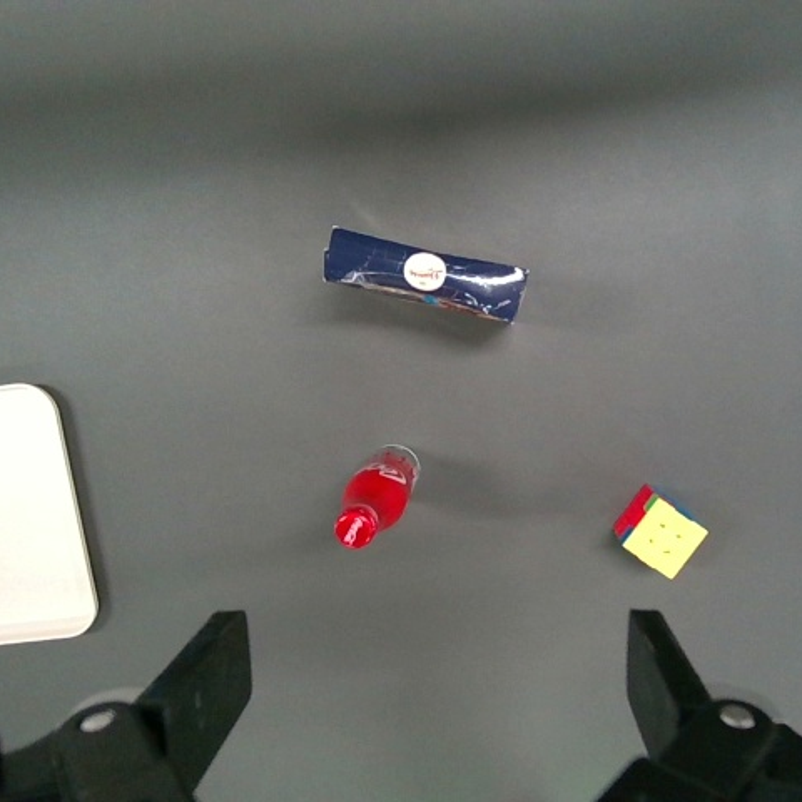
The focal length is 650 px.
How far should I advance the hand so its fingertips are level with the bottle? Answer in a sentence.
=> Along where the gripper points, the separation between its tips and the bottle is 34.5 centimeters.
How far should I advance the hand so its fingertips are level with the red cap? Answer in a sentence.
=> Along where the gripper points, the separation between its tips and the red cap is 29.7 centimeters.
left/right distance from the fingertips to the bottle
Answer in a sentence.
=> The left/right gap between the gripper fingers and the bottle measures 6.7 centimeters left.
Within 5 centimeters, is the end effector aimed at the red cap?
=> no
